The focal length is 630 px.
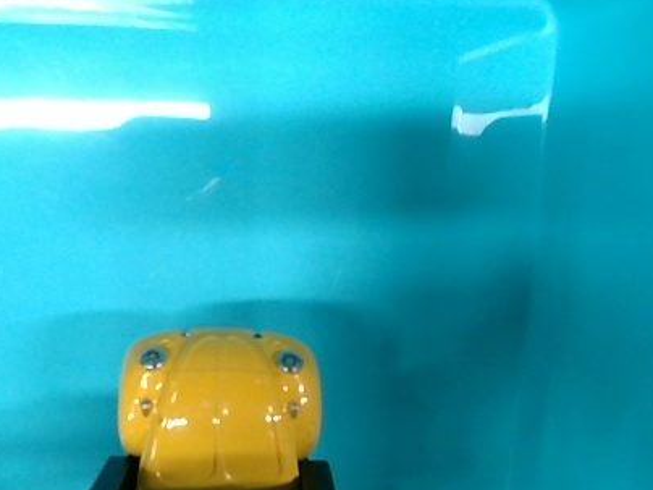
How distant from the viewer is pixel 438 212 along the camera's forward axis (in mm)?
200

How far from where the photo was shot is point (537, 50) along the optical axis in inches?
7.73

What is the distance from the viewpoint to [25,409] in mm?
190

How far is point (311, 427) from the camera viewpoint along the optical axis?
0.458 ft

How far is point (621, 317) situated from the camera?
17.5cm

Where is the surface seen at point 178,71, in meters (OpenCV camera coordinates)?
(-0.043, -0.050, 0.182)

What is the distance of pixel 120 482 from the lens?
0.14 meters

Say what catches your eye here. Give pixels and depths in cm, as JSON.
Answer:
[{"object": "yellow beetle car", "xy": [219, 419], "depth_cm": 13.0}]

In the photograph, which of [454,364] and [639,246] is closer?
[639,246]

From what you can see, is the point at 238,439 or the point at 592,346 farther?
the point at 592,346

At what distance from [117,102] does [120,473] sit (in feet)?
0.34

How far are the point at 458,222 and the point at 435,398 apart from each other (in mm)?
59

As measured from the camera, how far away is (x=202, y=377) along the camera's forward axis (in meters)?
0.14

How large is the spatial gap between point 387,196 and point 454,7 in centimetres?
5.8

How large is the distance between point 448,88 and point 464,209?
0.04m

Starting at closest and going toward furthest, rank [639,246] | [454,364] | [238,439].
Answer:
1. [238,439]
2. [639,246]
3. [454,364]

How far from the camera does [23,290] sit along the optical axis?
0.604 ft

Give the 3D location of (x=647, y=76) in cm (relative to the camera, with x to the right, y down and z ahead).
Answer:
(7.7, -4.1, 16.4)
